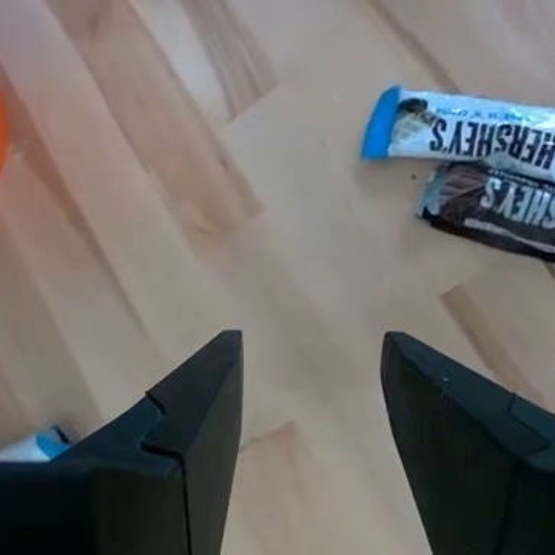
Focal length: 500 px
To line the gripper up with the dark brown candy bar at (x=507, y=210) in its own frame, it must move 0.8 cm up.
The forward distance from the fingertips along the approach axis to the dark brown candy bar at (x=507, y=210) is 10.5 cm.
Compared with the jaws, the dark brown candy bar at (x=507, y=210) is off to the right.
